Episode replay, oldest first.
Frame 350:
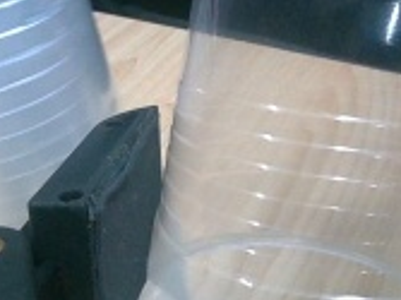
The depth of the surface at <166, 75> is 41.1 centimetres.
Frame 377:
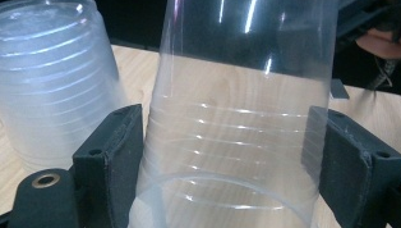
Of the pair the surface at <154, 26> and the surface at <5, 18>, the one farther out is the surface at <154, 26>.
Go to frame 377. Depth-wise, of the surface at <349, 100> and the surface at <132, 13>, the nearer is the surface at <349, 100>.
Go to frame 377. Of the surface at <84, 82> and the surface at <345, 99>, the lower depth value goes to the surface at <84, 82>.
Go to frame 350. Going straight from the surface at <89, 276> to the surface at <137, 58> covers 37.6 centimetres.
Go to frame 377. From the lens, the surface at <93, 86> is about 11.1 centimetres away.
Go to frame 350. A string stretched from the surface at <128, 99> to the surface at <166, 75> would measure 4.1 centimetres.
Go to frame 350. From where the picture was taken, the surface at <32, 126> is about 11.1 centimetres away.
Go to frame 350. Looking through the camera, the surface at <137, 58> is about 43.8 centimetres away.
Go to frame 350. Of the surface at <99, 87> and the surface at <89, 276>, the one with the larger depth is the surface at <99, 87>.
